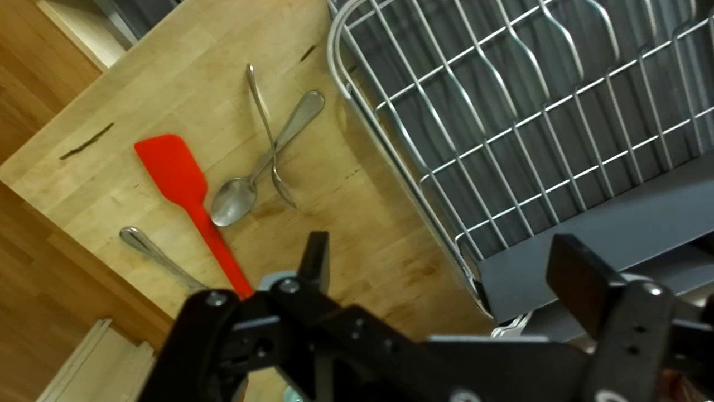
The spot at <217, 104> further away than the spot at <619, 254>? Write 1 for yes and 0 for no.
1
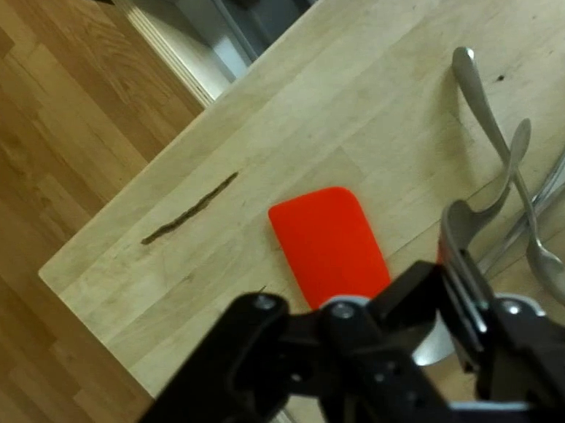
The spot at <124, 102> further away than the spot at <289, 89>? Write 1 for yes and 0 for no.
1
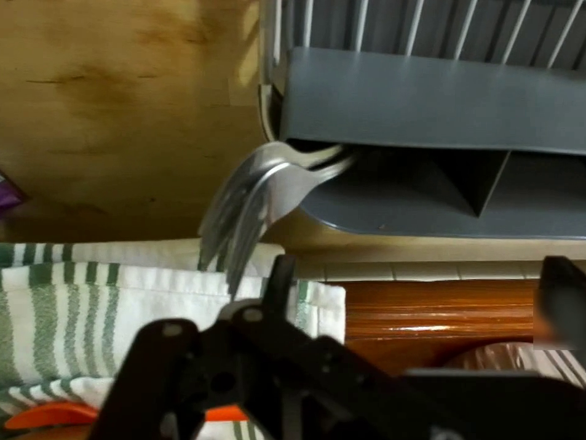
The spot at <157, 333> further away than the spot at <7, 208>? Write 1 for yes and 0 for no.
0
